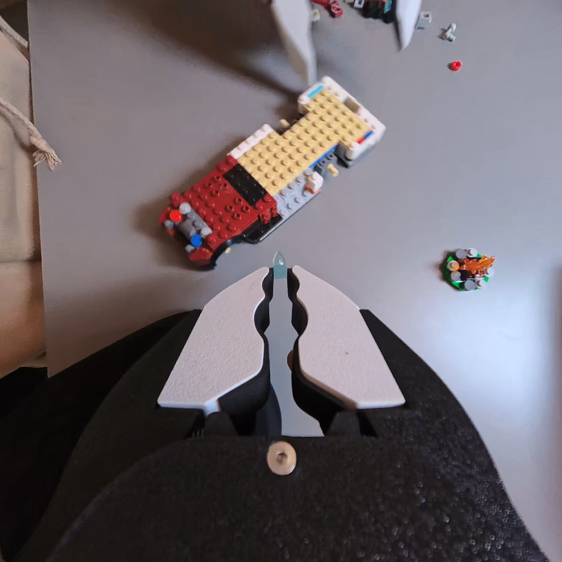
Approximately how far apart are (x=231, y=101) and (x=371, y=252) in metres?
0.18

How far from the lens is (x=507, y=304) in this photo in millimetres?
183

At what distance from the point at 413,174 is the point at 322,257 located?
0.10 m

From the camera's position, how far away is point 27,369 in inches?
12.18

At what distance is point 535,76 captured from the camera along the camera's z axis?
0.727ft

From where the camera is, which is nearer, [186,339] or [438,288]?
[186,339]

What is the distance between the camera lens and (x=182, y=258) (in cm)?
19.6

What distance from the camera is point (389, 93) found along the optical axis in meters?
0.22

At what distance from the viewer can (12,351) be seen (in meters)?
0.20

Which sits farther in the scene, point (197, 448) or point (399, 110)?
point (399, 110)

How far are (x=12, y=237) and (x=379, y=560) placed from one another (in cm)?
27.8

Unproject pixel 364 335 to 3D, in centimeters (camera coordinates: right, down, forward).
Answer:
(2.9, 1.9, 8.3)

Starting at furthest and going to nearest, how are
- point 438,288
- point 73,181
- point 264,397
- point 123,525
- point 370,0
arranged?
1. point 370,0
2. point 73,181
3. point 438,288
4. point 264,397
5. point 123,525

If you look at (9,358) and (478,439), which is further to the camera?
(9,358)

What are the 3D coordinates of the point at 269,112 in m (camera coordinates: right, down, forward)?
(-0.010, -0.148, 0.221)

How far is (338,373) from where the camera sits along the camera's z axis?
0.231 ft

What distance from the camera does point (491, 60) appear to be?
0.23 meters

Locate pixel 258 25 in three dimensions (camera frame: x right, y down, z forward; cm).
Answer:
(-2.1, -24.2, 23.9)

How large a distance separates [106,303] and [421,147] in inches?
11.25

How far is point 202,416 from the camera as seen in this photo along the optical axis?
0.06 meters

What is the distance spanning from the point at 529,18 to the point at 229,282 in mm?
370

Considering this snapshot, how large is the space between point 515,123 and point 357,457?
30.2 centimetres

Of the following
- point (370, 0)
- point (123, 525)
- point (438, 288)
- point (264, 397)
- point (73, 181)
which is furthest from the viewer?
point (370, 0)
